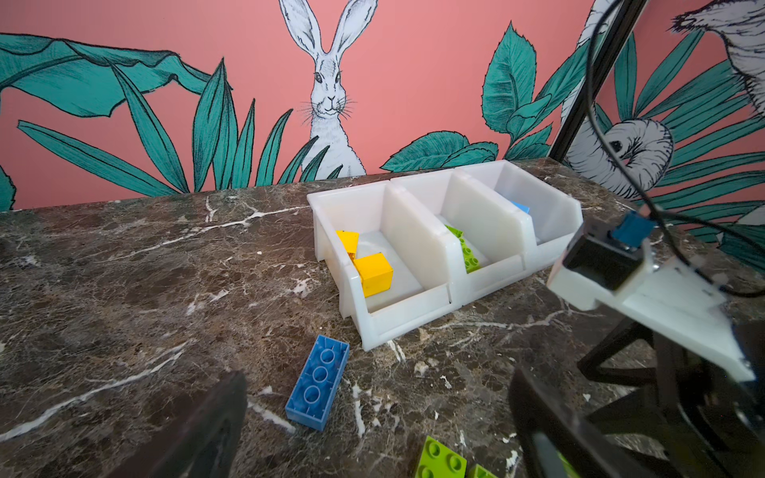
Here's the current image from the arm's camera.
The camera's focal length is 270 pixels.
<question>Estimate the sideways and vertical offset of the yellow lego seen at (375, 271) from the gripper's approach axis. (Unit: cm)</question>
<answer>The gripper should go 0.4 centimetres to the right and 9.3 centimetres down.</answer>
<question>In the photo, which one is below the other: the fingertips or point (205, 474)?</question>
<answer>Point (205, 474) appears below the fingertips in the photo.</answer>
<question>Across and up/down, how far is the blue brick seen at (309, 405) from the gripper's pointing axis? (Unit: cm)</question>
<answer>The sideways and vertical offset from the gripper's axis to the blue brick seen at (309, 405) is 5.1 centimetres to the left and 12.6 centimetres down.</answer>
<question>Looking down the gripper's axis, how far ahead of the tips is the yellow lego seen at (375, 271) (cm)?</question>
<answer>About 19.9 centimetres along the axis.</answer>
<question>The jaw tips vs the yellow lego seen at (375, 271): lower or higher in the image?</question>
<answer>The jaw tips are lower in the image.</answer>
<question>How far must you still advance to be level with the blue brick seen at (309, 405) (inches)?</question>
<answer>I'd say 2.9 inches.</answer>
